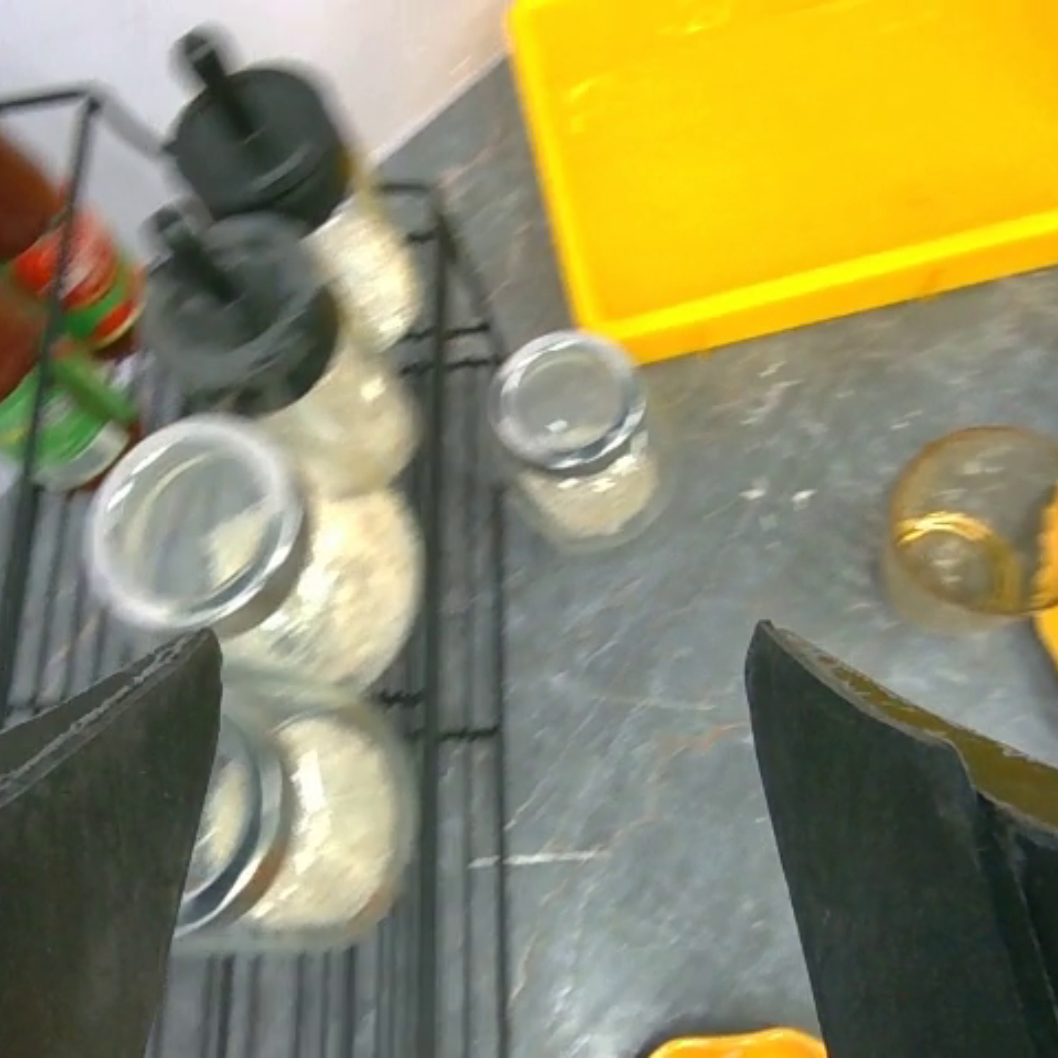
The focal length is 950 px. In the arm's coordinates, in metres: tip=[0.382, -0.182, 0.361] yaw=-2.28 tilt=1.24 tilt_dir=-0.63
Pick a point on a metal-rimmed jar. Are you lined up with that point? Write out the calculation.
Metal-rimmed jar: pixel (569, 408)
Going straight down, the gripper lands at: (647, 813)
Offset right in the picture ≈ -0.018 m
Offset up in the picture ≈ 0.172 m
Picture right, in the arm's axes = (cos(yaw), sin(yaw)) = (cos(-2.28), sin(-2.28)) = (-0.651, -0.759)
Picture up, in the arm's axes = (-sin(yaw), cos(yaw)) = (0.759, -0.651)
Move = offset right · picture right + offset up · picture up = -0.018 · (-0.651, -0.759) + 0.172 · (0.759, -0.651) = (0.142, -0.098) m
Goal = tip + move = (0.382, -0.182) + (0.142, -0.098) = (0.524, -0.280) m
Distance to move = √(0.142² + (-0.098)²) = 0.173 m
Lined up (within 0.02 m)? 0.173 ≥ 0.02, so no
